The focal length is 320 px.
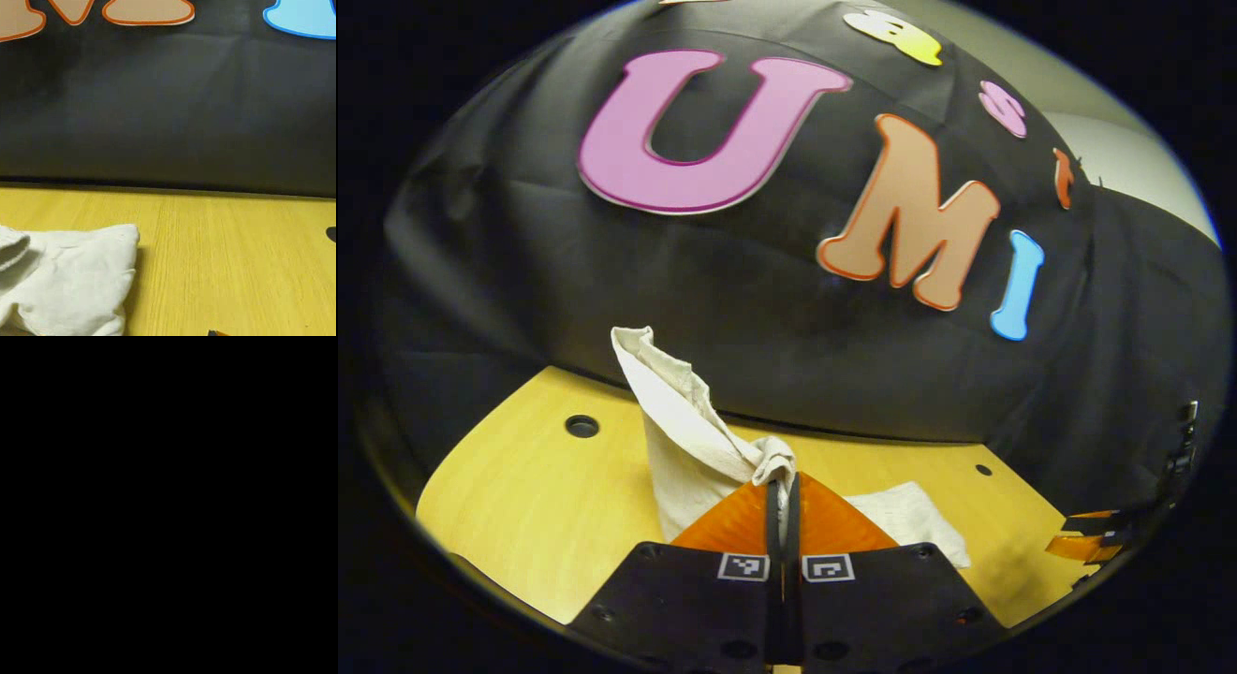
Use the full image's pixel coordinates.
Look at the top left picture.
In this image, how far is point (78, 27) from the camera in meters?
0.446

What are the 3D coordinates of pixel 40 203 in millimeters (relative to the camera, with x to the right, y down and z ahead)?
(-240, 71, 550)

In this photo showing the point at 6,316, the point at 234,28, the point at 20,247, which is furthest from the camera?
the point at 234,28

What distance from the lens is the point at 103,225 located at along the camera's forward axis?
49.1 centimetres

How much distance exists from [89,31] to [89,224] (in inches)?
14.22

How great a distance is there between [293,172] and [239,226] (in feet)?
0.560

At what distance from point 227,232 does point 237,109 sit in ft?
0.753

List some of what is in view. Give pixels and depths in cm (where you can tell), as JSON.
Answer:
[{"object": "wooden table", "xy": [281, 291], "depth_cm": 35.3}, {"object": "cream trousers", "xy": [8, 291]}]

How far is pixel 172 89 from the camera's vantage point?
1.645 ft

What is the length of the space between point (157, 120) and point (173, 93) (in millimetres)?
60

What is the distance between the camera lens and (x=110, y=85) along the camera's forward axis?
1.634 ft

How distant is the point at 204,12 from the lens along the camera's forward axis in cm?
43.8

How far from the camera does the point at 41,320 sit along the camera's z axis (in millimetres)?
230

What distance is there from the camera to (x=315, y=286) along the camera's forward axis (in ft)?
1.182

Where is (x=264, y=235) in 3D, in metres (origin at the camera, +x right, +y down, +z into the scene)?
(0.157, 0.117, 0.474)

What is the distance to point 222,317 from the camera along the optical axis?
31.1cm

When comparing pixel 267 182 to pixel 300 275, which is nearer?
pixel 300 275

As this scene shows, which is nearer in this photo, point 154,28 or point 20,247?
point 20,247
